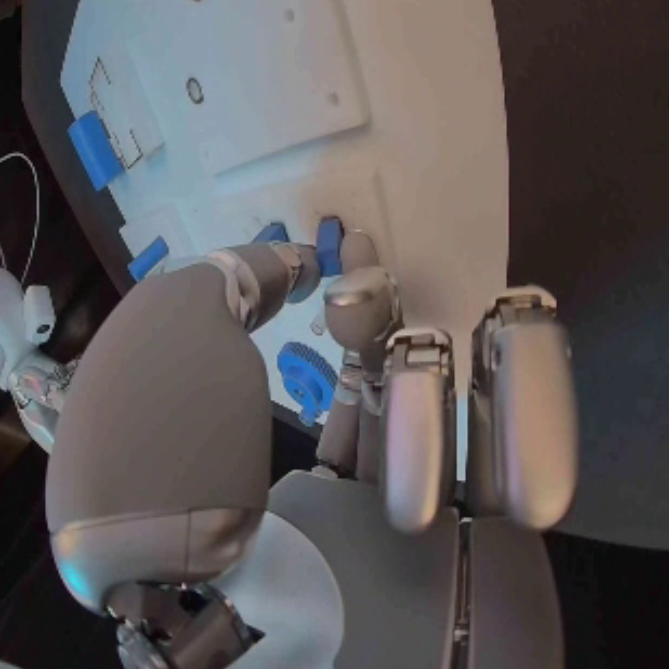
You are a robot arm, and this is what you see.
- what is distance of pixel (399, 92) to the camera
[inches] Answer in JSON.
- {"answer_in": 3.6}
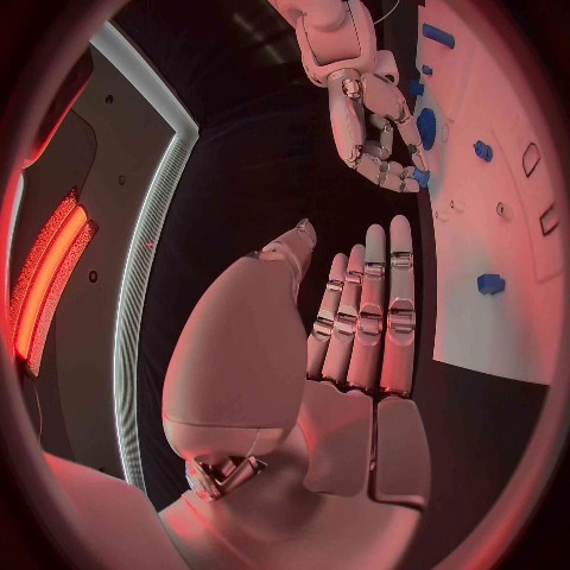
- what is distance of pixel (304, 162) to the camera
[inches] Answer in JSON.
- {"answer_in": 30.4}
